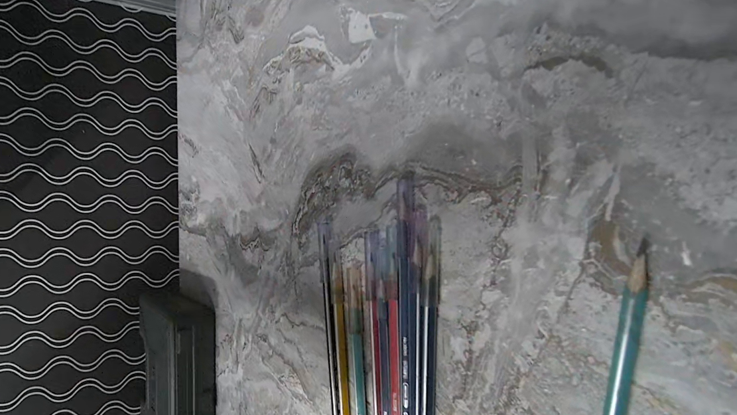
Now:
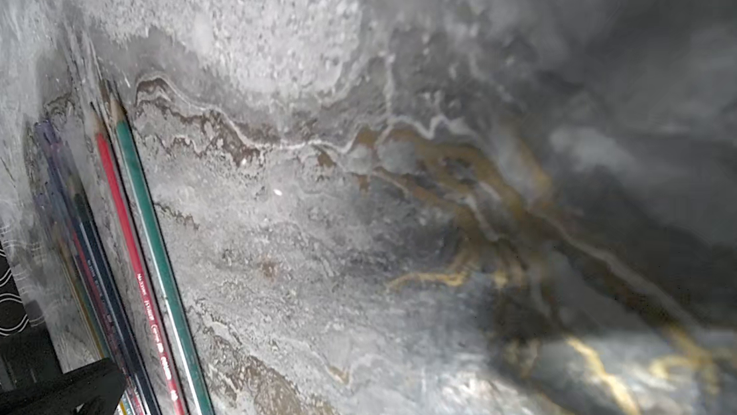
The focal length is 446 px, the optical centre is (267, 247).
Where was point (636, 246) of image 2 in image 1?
out of view
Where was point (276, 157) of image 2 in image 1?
out of view
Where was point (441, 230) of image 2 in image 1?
out of view
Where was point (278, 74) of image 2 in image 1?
out of view
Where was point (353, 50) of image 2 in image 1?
out of view
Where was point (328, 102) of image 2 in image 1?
out of view
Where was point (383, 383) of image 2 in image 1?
out of view
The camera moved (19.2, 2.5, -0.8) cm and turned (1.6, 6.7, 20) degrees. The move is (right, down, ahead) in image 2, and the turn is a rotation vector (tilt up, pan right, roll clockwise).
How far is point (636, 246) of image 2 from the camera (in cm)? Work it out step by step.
Match in image 1: out of view, so can't triangulate
Depth by eye ≈ 7.0 cm
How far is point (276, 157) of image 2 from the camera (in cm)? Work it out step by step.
Match in image 1: out of view, so can't triangulate
Depth by eye ≈ 13.2 cm
